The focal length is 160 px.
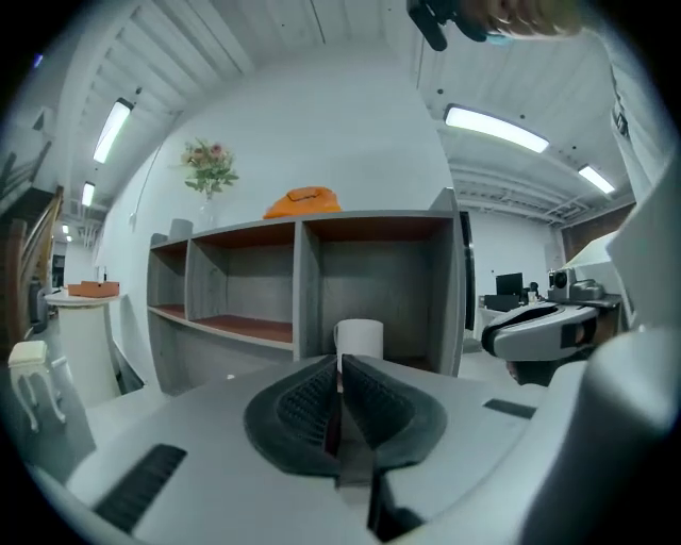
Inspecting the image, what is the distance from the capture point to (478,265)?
5.884ft

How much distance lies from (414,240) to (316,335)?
0.992ft

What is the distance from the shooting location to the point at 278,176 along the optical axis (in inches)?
16.33

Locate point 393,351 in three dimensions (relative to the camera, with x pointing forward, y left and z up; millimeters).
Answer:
(342, -121, -182)

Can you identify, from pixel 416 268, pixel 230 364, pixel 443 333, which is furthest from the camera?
pixel 230 364

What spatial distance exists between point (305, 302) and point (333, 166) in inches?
14.31

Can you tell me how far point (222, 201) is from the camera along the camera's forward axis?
1.435 ft

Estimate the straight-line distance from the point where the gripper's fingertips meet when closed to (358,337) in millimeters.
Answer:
154

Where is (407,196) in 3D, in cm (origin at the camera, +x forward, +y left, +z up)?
(35.7, -16.2, 19.0)

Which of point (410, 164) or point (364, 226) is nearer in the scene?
point (364, 226)

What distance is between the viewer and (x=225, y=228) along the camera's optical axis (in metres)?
0.29

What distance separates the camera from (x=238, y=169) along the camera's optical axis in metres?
0.45

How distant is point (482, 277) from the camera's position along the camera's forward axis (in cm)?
177.1

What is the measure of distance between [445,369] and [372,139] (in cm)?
57.8

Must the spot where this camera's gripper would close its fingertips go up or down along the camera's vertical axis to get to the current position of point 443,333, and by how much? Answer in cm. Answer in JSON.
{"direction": "down", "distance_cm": 5.5}

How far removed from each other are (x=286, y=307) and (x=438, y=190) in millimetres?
495

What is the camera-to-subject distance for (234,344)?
420mm

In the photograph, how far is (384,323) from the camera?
13.76 inches

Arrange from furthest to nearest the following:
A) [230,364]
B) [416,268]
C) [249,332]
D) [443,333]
1. [230,364]
2. [416,268]
3. [249,332]
4. [443,333]

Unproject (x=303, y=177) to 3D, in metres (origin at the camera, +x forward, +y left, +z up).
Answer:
(0.400, 0.104, 0.268)

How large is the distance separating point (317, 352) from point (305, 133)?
25.12 inches

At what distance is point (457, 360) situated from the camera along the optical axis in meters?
0.20

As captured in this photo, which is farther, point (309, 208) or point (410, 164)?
point (410, 164)

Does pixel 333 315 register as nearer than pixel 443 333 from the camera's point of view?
No

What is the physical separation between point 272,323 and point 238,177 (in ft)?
1.58

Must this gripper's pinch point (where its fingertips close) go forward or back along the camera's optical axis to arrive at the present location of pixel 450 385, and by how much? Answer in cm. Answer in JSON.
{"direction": "back", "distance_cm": 5.9}

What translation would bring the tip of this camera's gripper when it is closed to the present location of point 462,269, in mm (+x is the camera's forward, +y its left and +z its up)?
(98, -174, 59)
